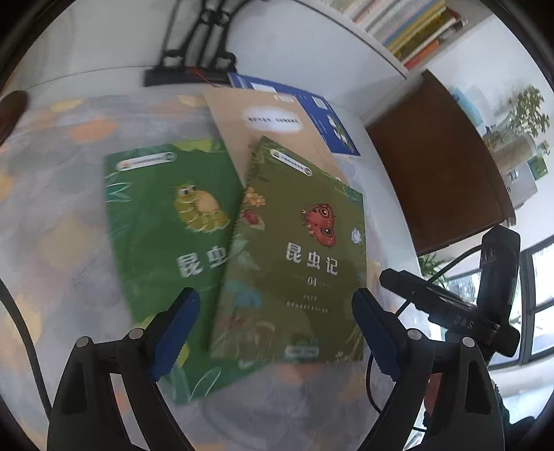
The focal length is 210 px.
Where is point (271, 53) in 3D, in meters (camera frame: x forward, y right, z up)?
(0.260, -0.006, 0.292)

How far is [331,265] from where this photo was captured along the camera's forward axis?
0.705 feet

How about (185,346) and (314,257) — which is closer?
(185,346)

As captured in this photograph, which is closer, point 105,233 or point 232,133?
point 105,233

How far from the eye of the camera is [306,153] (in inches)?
10.48

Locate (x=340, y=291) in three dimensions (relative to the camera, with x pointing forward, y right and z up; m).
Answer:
(0.212, 0.069, -0.063)

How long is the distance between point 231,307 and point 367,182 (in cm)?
30.2

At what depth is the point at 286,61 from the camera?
11.16 inches

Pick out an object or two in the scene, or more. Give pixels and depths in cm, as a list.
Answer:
- black fan stand (193, 65): 22.4 cm
- tan book (263, 128): 24.4 cm
- blue book (312, 111): 33.1 cm
- brown cabinet (435, 166): 35.3 cm
- bright green caterpillar book (162, 221): 15.5 cm
- red butterfly (321, 223): 22.6 cm

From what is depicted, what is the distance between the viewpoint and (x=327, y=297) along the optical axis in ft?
0.655

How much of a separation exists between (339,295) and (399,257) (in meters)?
0.181

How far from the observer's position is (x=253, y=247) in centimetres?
17.9

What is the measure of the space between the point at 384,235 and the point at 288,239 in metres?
0.196

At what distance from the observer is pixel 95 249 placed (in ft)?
0.402

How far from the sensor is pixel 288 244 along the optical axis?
19.6cm

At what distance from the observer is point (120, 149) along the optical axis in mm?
157

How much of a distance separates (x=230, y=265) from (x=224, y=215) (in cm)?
4.5

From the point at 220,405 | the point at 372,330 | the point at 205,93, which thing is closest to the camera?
the point at 372,330
